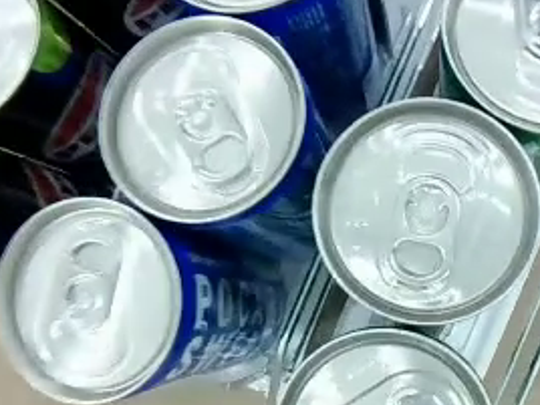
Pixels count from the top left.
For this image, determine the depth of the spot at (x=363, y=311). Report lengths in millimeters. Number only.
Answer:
292
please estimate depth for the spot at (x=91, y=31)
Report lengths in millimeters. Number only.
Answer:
240
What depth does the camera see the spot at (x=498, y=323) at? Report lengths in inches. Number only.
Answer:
11.2
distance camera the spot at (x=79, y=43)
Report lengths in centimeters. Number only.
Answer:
23.3
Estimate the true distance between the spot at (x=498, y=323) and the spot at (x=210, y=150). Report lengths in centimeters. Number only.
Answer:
16.7
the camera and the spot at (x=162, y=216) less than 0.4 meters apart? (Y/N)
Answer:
Y
